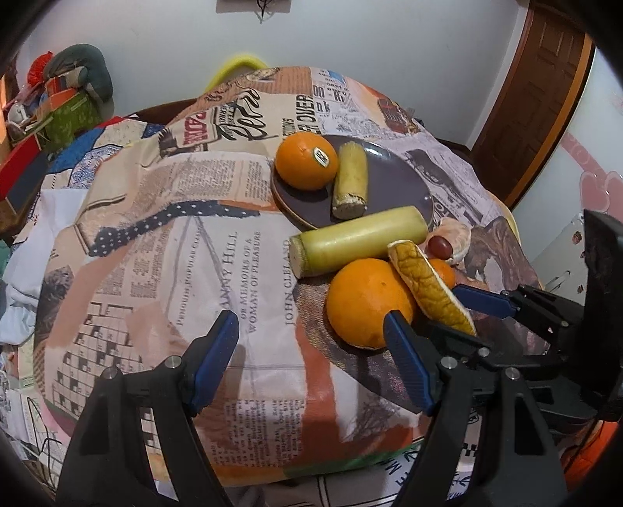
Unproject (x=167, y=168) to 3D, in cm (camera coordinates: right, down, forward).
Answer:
(-17.9, -10.3, 24.4)

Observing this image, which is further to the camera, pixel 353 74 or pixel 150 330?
pixel 353 74

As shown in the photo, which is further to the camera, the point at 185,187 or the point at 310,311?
the point at 185,187

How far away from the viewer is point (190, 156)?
0.829ft

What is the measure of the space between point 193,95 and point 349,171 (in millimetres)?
1449

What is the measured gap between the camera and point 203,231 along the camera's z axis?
190 mm

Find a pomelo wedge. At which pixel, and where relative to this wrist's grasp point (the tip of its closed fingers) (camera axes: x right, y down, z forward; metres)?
[430,287], offset (0.070, -0.014, -0.003)

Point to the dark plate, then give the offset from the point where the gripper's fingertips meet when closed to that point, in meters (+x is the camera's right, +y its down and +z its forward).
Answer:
(405,183), offset (0.121, -0.123, 0.156)

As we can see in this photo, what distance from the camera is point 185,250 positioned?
0.176 meters

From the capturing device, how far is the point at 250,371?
0.136 meters

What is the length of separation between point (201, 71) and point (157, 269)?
1454 mm

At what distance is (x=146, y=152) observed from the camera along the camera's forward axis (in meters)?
0.269

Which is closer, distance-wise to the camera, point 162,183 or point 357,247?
point 357,247

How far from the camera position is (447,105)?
1524 millimetres

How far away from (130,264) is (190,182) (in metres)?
0.113

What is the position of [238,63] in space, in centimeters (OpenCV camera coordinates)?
(-42.6, -108.0, 101.3)

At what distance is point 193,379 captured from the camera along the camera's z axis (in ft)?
0.211

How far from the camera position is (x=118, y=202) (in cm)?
23.4

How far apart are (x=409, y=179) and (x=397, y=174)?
0.060ft
